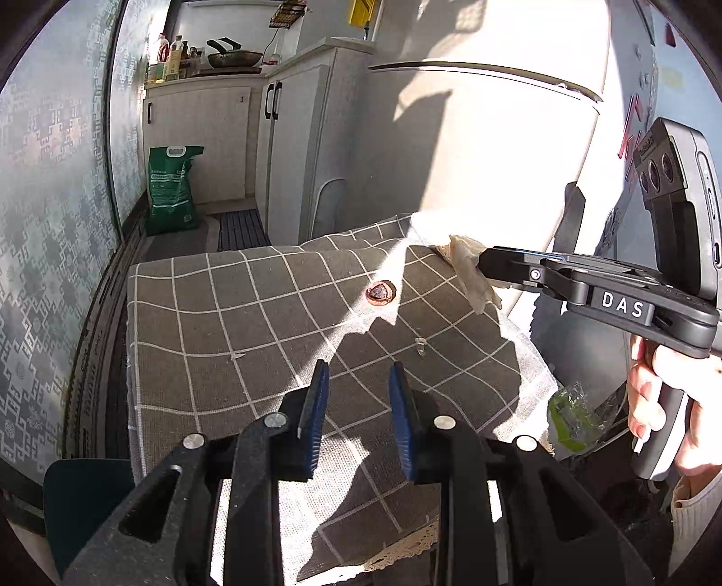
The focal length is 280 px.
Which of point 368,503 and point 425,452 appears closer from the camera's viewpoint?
point 425,452

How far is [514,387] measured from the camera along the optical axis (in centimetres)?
15.8

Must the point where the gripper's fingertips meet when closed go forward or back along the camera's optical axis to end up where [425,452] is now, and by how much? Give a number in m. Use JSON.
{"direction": "back", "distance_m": 0.061}

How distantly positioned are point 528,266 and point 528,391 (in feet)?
0.301

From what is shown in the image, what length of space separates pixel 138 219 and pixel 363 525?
1371mm

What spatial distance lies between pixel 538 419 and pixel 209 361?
22.4 centimetres

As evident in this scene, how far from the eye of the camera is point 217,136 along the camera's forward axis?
101.7 centimetres

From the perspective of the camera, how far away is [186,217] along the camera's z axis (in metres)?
1.075

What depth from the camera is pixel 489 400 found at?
14.8cm

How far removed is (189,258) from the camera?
8.10 inches

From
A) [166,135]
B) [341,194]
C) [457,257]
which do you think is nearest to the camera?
[457,257]

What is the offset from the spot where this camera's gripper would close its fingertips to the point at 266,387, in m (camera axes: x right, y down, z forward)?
(-0.053, 0.017, 0.018)

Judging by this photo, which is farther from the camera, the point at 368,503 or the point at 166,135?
the point at 166,135

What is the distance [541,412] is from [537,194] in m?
0.178

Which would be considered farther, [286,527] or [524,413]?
[524,413]

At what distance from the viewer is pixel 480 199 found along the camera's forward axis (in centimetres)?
24.8

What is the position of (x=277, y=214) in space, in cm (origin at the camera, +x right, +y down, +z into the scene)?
(-25.3, -26.3, 81.6)

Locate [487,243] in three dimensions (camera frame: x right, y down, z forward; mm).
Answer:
(130, -55, 254)

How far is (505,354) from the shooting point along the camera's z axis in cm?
18.8

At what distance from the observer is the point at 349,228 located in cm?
54.3

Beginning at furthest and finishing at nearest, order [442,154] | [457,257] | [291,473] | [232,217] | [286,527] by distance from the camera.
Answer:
[232,217] → [442,154] → [457,257] → [286,527] → [291,473]

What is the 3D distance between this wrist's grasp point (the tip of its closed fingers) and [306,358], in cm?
5.5

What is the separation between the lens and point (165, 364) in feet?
0.403

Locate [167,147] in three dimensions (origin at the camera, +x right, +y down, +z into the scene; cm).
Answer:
(-88.3, -70.1, 91.4)

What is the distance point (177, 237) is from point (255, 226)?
0.379 m

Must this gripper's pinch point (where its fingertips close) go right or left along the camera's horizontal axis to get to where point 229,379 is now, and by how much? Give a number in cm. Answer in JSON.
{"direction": "left", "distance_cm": 7.5}

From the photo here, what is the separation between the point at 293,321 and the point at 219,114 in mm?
1288
